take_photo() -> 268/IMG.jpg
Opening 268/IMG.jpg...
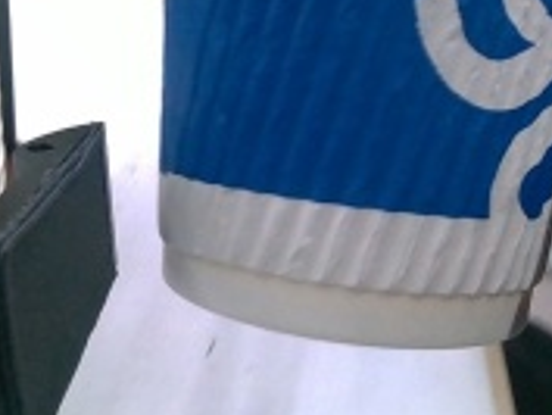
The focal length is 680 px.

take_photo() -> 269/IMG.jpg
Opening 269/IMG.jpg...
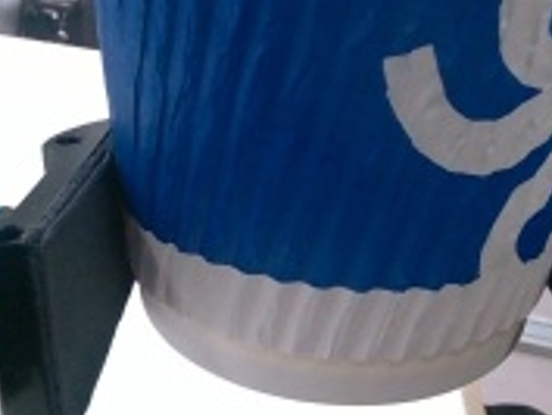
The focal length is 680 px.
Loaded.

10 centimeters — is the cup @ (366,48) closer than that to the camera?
Yes
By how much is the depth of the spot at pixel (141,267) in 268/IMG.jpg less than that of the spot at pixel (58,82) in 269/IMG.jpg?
18.2 centimeters
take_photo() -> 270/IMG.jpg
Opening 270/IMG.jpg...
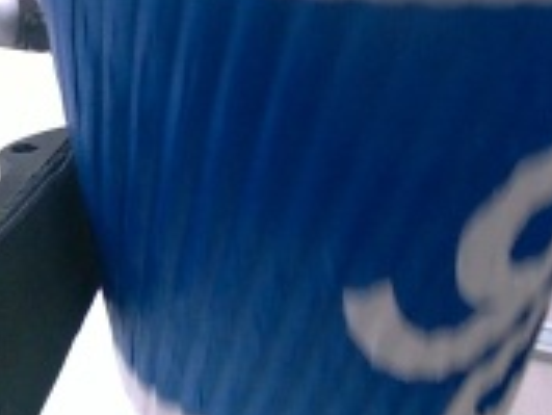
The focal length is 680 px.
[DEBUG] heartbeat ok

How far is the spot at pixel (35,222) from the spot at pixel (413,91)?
~4.4 centimeters
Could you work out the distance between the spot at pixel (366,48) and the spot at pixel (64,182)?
~4.1 centimeters
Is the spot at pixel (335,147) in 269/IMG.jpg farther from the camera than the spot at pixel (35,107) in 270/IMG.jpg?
No
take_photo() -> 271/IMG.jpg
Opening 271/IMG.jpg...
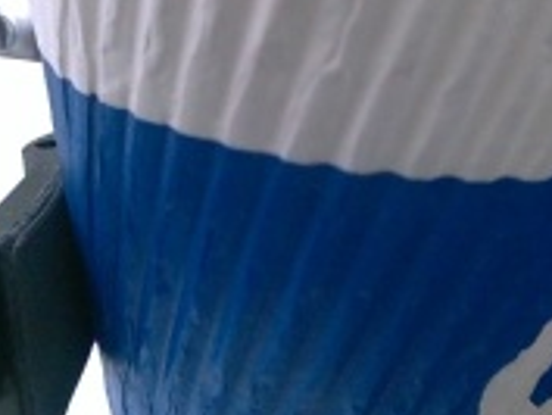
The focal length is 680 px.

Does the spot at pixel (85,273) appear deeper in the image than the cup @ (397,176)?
Yes
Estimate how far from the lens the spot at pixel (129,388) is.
~8.3 centimeters
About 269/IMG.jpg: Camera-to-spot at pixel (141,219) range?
~8.6 centimeters
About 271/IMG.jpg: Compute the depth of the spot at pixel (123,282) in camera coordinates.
~7.2 centimeters
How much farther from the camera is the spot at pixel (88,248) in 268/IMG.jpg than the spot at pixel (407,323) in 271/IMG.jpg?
2.8 centimeters
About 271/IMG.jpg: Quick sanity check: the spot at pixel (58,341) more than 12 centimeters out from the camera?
No
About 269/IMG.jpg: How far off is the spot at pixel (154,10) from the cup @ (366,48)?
~2.1 centimeters
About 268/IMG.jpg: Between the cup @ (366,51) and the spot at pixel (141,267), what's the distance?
~23.1 centimeters
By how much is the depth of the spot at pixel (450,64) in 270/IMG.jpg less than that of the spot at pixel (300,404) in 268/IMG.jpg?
19.7 centimeters
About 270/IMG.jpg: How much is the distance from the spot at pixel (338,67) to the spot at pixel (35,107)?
~42.3 centimeters
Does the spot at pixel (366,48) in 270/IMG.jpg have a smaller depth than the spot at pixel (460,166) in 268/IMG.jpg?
Yes
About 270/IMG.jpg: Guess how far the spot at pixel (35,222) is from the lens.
~7.6 centimeters
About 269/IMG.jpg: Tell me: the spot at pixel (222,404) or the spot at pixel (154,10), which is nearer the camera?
The spot at pixel (154,10)
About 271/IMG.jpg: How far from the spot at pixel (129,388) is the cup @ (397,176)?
~4.7 centimeters
